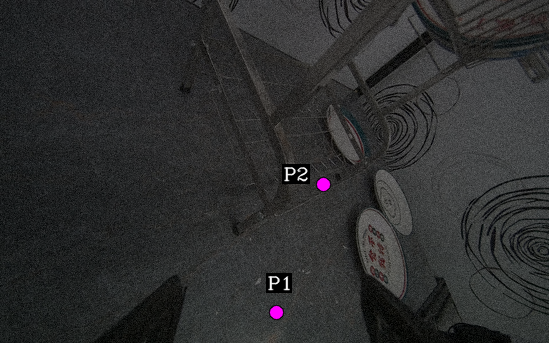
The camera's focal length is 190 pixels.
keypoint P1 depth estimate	0.270 m
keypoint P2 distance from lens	0.446 m
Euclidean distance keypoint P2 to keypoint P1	0.263 m
